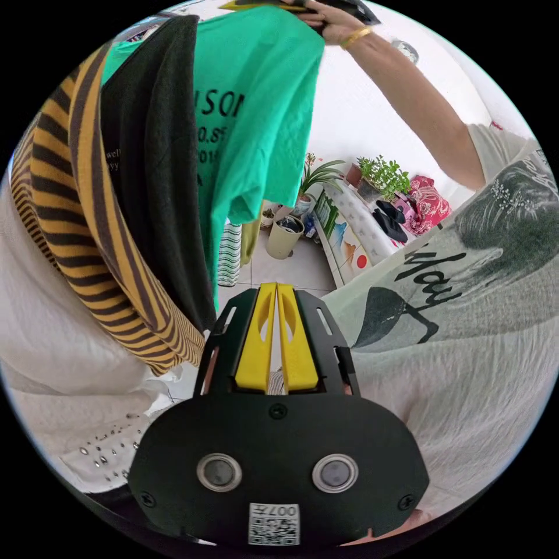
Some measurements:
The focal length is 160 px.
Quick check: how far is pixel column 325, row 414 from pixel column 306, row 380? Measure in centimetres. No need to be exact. 2
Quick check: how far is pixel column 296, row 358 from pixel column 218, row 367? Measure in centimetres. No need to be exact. 4
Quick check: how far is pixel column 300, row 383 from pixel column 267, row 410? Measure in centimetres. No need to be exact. 2
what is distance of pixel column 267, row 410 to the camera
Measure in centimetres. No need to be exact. 5
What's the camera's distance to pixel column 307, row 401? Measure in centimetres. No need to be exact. 5
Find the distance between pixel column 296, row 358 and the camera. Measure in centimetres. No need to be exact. 7
